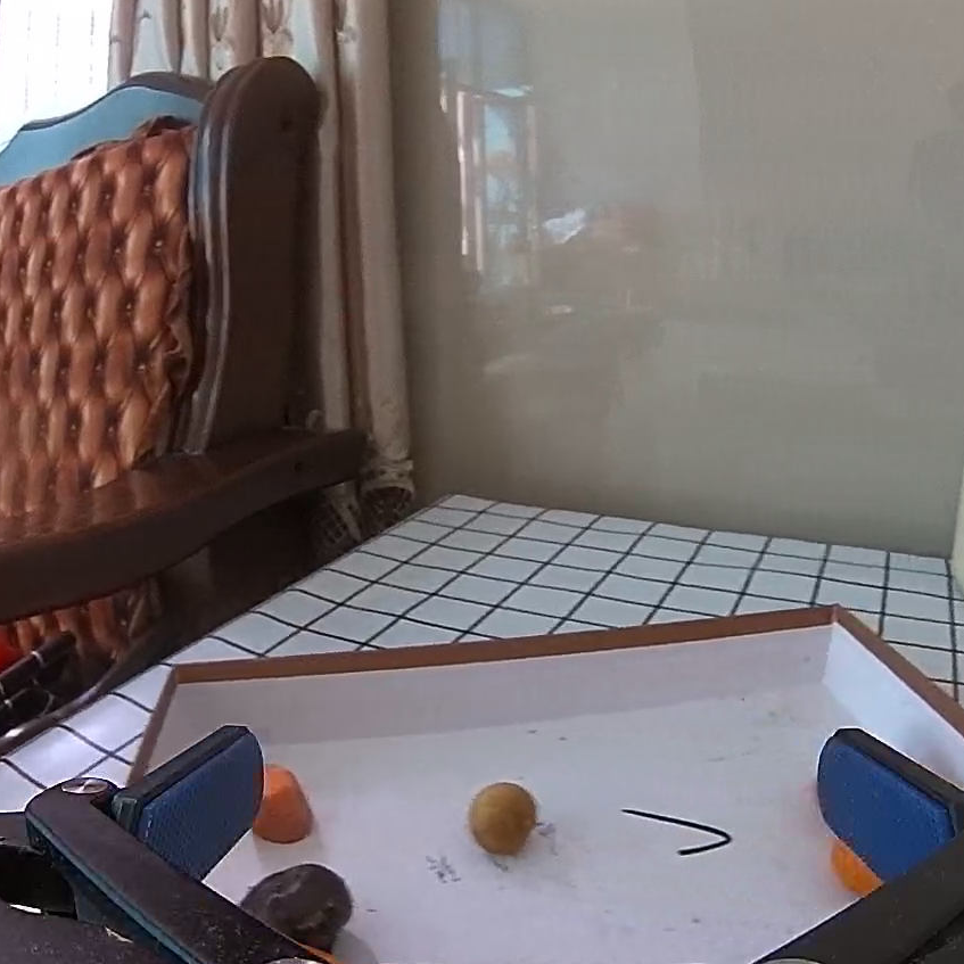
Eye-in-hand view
Query: With the camera turned upside down around its lens axis, which side of the dark wrinkled fruit at (x=298, y=897) would the small yellow-brown fruit at (x=504, y=818) be on, right or left?
Result: left
Query: To approach the dark wrinkled fruit at (x=298, y=897) from the side away from the small yellow-brown fruit at (x=504, y=818), do I come in from the left or right, in the camera view?
Result: left
